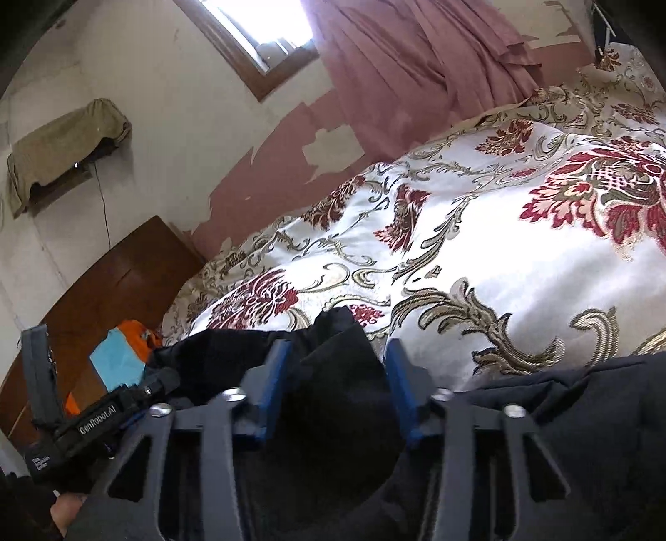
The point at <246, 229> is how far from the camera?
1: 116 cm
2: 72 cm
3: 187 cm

1

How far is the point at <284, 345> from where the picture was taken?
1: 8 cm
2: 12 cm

2

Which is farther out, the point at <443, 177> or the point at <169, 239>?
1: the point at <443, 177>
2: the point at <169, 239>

2

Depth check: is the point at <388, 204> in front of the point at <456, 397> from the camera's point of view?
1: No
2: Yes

1

